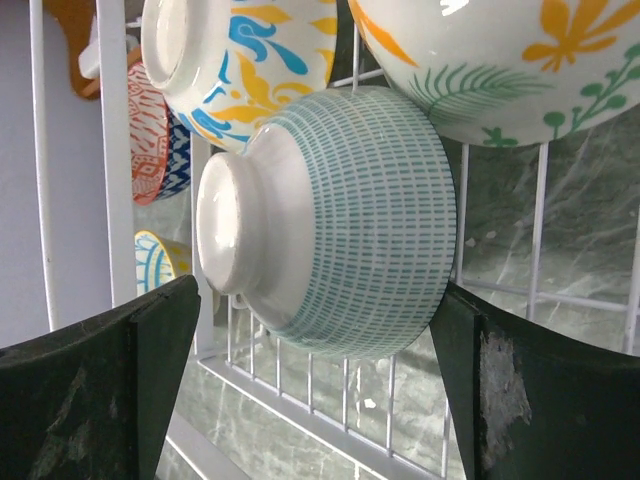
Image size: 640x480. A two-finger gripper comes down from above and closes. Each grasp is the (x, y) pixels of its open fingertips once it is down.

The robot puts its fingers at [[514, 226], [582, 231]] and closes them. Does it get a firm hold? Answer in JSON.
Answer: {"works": true}

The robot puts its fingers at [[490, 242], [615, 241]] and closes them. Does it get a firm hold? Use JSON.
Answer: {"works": true}

